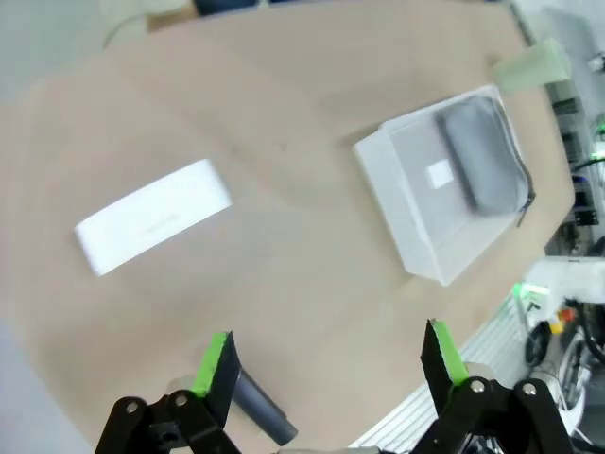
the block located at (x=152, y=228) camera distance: 0.27 metres
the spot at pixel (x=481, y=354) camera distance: 0.77 metres
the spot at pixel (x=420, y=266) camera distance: 0.43 metres
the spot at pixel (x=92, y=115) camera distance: 0.30 metres
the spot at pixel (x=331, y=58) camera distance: 0.43 metres
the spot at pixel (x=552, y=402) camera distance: 0.07 metres
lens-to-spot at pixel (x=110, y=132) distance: 0.31 metres
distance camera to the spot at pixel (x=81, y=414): 0.28 metres
